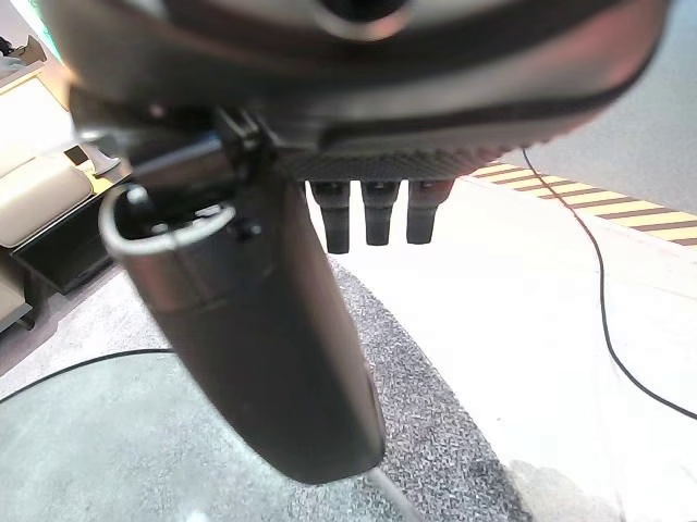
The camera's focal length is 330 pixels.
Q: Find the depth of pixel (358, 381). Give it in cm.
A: Its depth is about 10.3 cm.
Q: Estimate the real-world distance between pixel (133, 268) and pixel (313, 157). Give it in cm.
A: About 4.1 cm, straight-line.
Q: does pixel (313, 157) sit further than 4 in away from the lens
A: No
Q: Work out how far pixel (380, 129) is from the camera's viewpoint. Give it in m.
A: It's 0.060 m away.
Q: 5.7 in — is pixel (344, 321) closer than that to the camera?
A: Yes
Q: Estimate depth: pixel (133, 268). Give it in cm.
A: Roughly 6.4 cm.
